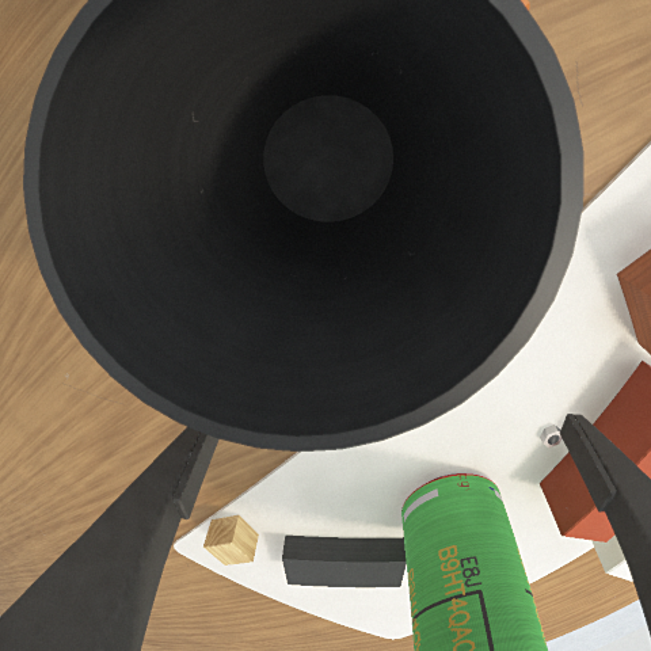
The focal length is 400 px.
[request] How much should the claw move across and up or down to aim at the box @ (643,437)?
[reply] 11.6 cm right, 3.8 cm down
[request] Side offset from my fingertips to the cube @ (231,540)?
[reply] 7.5 cm left
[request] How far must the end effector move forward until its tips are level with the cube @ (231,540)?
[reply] ~3.4 cm
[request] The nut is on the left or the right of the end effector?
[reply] right
